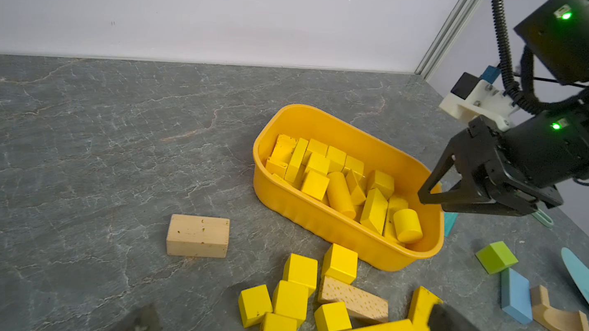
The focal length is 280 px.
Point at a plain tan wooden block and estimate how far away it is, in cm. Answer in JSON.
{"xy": [353, 301], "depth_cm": 29.4}
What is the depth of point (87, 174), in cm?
32.6
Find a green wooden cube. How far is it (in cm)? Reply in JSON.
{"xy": [496, 257], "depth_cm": 37.6}
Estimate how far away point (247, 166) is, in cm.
40.1
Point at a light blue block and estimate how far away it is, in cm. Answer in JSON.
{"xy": [515, 294], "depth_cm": 35.6}
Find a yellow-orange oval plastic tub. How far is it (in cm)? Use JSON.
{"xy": [315, 218], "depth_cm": 32.1}
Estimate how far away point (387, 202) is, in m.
0.406
